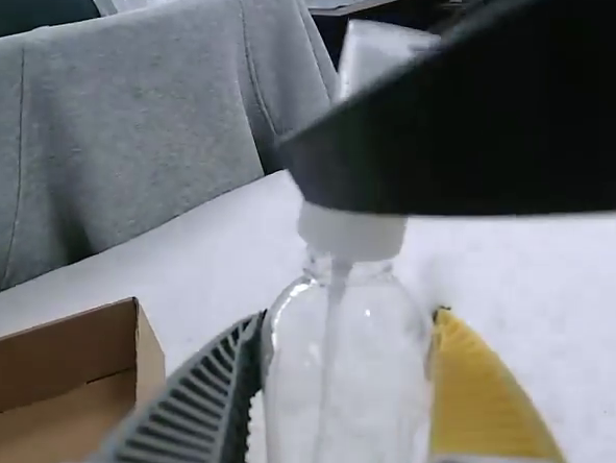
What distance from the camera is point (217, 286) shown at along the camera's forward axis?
416 mm

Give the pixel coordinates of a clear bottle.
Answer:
[341,396]

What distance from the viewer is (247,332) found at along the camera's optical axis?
4.56 inches

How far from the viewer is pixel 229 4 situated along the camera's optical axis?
514 millimetres

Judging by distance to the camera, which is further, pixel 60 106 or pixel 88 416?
pixel 60 106

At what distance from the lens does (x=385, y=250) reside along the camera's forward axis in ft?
0.344

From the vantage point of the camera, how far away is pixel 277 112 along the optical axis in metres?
0.597

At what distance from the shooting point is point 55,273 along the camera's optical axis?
49.7 cm

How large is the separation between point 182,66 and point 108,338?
0.971ft

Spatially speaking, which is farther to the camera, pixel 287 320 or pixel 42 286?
pixel 42 286

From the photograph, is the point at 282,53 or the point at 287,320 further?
the point at 282,53

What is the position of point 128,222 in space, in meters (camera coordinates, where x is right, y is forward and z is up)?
(-0.195, 0.518, 0.010)

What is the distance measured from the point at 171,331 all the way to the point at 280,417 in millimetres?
284

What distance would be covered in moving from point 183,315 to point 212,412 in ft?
1.019

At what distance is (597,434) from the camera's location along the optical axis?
0.239m

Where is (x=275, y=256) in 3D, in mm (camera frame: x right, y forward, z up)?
(-30, 437, -23)

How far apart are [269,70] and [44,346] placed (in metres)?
0.392

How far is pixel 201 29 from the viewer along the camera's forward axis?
1.633 ft
